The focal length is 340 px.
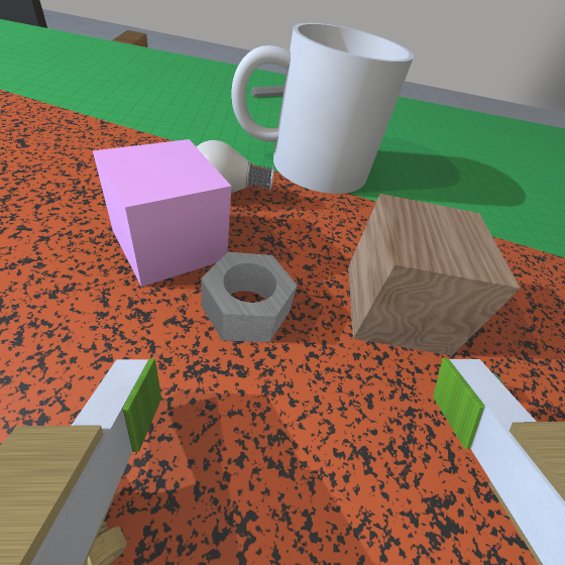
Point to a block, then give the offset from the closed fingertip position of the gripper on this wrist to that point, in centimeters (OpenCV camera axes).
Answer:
(165, 207), offset (-5.6, -6.7, 2.4)

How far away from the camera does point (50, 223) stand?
0.19 meters

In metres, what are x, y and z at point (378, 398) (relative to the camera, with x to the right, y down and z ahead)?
(0.043, 0.051, 0.150)

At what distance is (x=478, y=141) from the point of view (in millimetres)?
392

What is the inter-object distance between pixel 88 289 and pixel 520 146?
1.564 feet

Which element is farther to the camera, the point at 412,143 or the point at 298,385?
the point at 412,143

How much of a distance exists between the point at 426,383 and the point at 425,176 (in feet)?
0.71

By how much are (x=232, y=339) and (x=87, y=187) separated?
5.79 inches

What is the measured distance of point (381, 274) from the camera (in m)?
0.14

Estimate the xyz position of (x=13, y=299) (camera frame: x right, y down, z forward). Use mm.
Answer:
(-122, 8, 153)

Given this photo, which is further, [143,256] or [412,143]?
[412,143]

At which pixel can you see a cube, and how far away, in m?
(426, 276), 0.135 m

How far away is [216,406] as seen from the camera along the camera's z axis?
13.5 centimetres

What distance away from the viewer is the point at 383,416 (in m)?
0.14

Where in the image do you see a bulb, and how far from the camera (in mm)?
[235, 166], 212 mm

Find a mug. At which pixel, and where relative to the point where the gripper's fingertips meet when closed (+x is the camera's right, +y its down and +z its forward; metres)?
(328, 103), offset (0.023, -0.148, 0.093)

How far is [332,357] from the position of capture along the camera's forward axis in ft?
0.52

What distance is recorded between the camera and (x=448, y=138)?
38.3 cm

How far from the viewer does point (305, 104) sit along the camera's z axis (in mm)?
222

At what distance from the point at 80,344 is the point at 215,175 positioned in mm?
96

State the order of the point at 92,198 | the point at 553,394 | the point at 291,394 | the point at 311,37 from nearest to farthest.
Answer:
the point at 291,394 → the point at 553,394 → the point at 92,198 → the point at 311,37

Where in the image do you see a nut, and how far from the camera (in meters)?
(249,278), 0.173 meters
